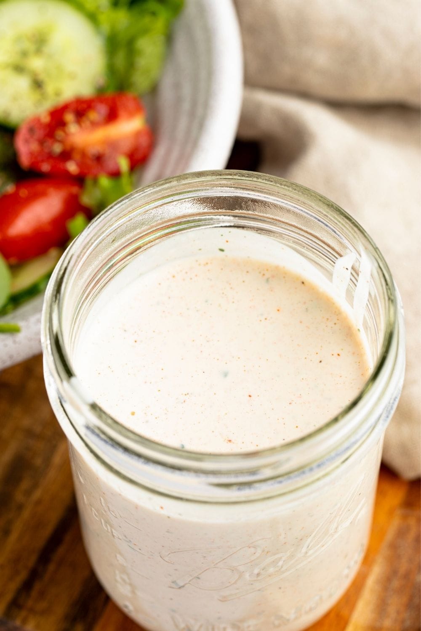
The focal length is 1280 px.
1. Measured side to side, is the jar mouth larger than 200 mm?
no
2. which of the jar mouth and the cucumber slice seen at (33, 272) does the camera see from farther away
cucumber slice
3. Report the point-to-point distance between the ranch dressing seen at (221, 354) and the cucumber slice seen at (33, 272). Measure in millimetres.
121
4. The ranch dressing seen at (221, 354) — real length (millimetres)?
69
